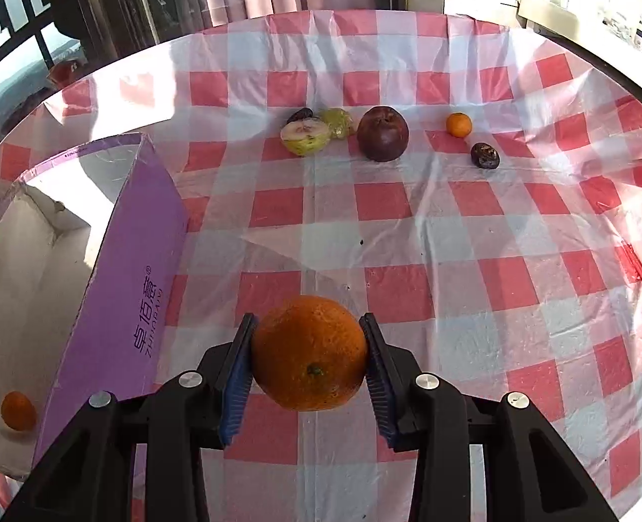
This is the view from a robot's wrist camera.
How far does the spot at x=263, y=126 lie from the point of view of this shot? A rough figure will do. 16 inches
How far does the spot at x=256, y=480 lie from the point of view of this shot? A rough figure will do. 7 inches
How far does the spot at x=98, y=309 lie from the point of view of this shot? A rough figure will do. 6 inches
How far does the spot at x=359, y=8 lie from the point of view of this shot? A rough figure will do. 20 inches
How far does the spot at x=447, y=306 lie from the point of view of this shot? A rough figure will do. 10 inches
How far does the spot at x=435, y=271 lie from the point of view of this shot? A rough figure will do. 11 inches
